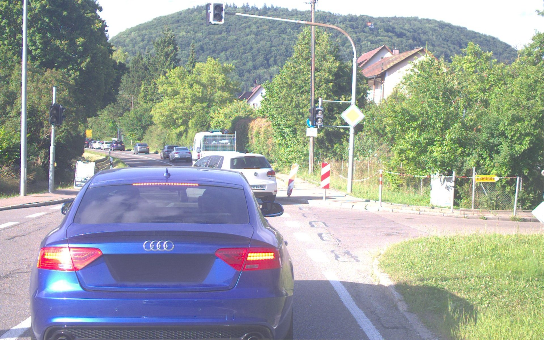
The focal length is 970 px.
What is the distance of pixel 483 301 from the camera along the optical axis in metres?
9.59

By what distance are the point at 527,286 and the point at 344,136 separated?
44.6 m

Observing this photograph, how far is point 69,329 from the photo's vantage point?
6016 mm

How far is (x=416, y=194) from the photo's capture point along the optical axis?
33.5 meters

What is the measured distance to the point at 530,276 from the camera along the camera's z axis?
12.2 m

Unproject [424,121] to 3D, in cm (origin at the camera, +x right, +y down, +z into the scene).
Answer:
(476, -139, 2995)

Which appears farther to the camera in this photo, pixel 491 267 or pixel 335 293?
pixel 491 267

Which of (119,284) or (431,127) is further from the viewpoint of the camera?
(431,127)

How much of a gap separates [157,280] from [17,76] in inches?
2073

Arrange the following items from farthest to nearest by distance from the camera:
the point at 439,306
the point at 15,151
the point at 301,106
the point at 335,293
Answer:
1. the point at 301,106
2. the point at 15,151
3. the point at 335,293
4. the point at 439,306

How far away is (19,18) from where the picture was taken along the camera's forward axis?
70.9 metres

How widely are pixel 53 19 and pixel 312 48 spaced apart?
24121 mm

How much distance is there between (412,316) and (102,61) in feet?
227

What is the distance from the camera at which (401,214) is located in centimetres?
2566

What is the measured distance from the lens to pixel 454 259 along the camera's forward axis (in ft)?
42.8

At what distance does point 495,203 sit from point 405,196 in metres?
3.73

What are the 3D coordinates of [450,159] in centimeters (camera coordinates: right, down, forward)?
(532, -22, 2868)

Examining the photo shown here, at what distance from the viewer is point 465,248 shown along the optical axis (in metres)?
14.6

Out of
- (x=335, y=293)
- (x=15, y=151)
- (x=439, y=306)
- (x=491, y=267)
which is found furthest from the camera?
(x=15, y=151)

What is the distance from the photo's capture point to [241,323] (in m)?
6.00

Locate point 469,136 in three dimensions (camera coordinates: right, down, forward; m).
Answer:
(6.00, -0.88, 29.21)

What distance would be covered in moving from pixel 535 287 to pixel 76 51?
205 feet

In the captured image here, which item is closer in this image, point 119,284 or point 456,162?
point 119,284
